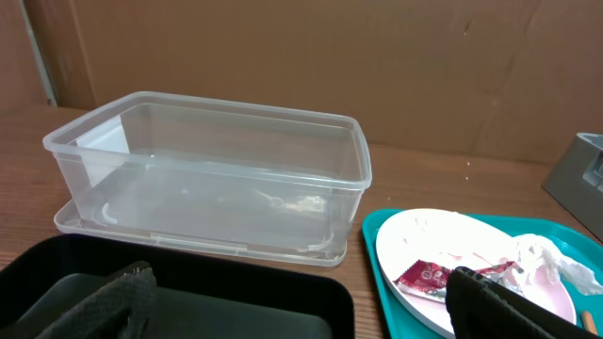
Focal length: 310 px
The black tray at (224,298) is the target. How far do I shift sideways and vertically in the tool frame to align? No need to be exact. Move 7 centimetres left and 15 centimetres down.
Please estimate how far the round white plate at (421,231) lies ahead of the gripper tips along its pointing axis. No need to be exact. 23 centimetres along the approach axis.
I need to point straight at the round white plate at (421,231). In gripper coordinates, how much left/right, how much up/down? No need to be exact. Go 15 centimetres right and 16 centimetres down.
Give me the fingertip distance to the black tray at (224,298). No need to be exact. About 21 centimetres straight-line.
